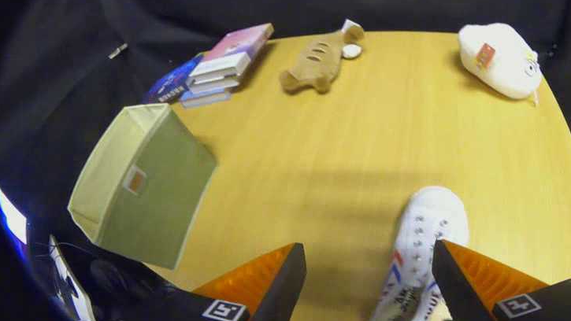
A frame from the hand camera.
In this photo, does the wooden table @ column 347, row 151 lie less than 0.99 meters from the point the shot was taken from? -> yes
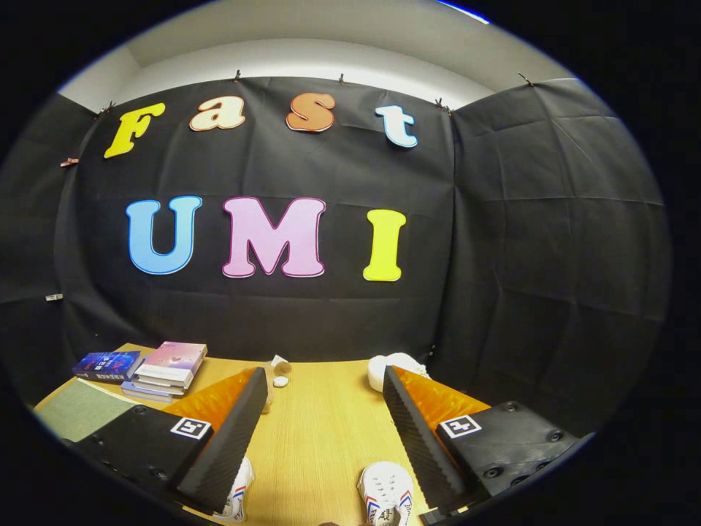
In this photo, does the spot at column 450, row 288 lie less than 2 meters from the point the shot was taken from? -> yes
